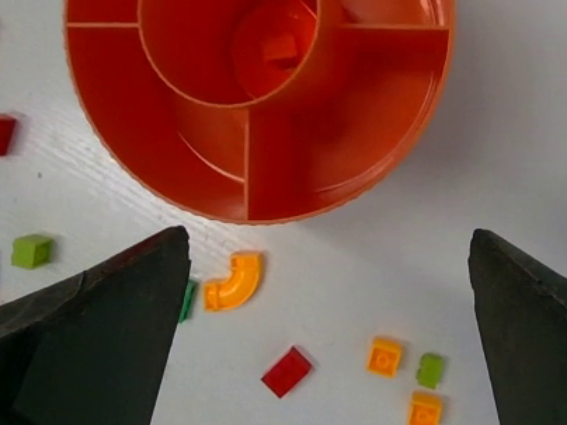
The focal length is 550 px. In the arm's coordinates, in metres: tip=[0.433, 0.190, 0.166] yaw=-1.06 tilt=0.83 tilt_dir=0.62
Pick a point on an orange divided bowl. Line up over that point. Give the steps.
Orange divided bowl: pixel (258, 27)
Going straight down, the gripper lands at: (374, 192)
Offset right in the image ≈ -0.050 m
Offset up in the image ≈ 0.079 m
Image right, in the arm's axes = (cos(yaw), sin(yaw)) = (cos(-1.06), sin(-1.06)) = (0.489, -0.872)
Image up, in the arm's axes = (-sin(yaw), cos(yaw)) = (0.872, 0.489)
Move = offset right × image right + offset up × image up = -0.050 × (0.489, -0.872) + 0.079 × (0.872, 0.489) = (0.044, 0.082) m
Goal = tip + move = (0.433, 0.190) + (0.044, 0.082) = (0.477, 0.272) m
Length of the move = √(0.044² + 0.082²) = 0.093 m
Lined up already (within 0.02 m)? 0.093 ≥ 0.02, so no
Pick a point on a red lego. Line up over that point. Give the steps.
Red lego: pixel (294, 368)
Going straight down, the gripper lands at: (374, 192)
Offset right in the image ≈ -0.044 m
Offset up in the image ≈ -0.098 m
Image right, in the arm's axes = (cos(yaw), sin(yaw)) = (cos(-1.06), sin(-1.06)) = (0.489, -0.872)
Image up, in the arm's axes = (-sin(yaw), cos(yaw)) = (0.872, 0.489)
Move = offset right × image right + offset up × image up = -0.044 × (0.489, -0.872) + (-0.098) × (0.872, 0.489) = (-0.107, -0.010) m
Goal = tip + move = (0.433, 0.190) + (-0.107, -0.010) = (0.326, 0.180) m
Length of the move = √((-0.107)² + (-0.010)²) = 0.107 m
Lined up already (within 0.02 m)? 0.107 ≥ 0.02, so no
